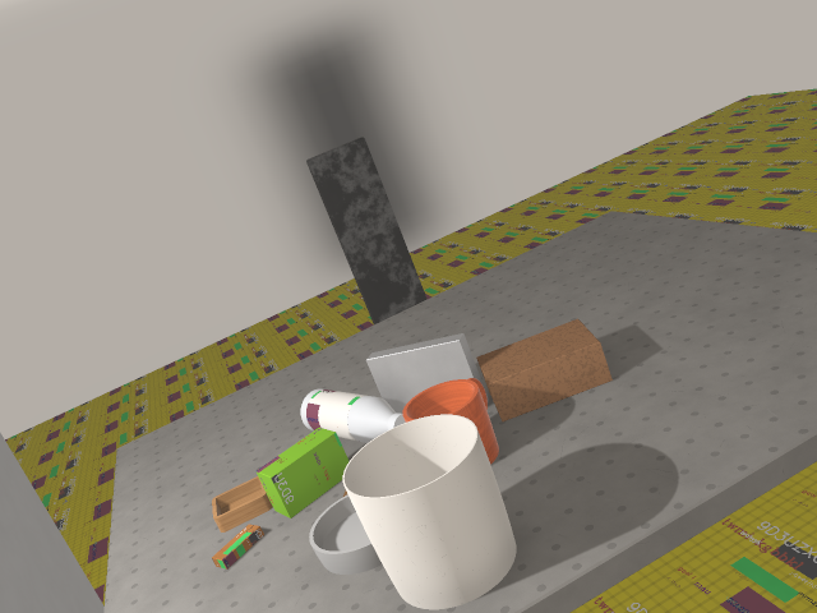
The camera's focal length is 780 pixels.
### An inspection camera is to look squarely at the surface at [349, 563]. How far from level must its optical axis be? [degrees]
5

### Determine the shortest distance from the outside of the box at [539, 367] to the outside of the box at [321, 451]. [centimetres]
20

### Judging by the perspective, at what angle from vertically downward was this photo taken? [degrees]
73

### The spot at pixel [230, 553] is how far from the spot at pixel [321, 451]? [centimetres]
16

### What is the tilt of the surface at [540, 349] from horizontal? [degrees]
0

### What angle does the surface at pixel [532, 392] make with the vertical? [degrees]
0

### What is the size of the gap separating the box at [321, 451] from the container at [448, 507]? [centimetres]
20

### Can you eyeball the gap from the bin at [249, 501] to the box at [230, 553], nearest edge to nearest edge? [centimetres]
4

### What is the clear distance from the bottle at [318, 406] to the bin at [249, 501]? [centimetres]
11

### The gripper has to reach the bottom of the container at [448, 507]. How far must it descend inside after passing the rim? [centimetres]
12

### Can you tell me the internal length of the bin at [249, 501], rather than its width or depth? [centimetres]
6

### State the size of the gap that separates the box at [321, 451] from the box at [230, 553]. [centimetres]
3

